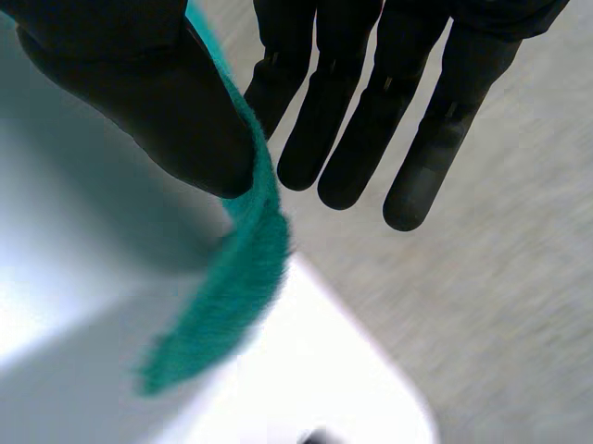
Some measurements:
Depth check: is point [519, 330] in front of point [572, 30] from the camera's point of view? Nope.
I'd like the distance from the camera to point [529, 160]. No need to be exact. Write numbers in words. Forty-seven centimetres.
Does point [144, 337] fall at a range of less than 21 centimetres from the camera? Nope.
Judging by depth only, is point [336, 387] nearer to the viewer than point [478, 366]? Yep.
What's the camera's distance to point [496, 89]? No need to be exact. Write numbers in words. Forty-seven centimetres.
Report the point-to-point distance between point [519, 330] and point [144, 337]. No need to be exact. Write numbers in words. Fifty centimetres.
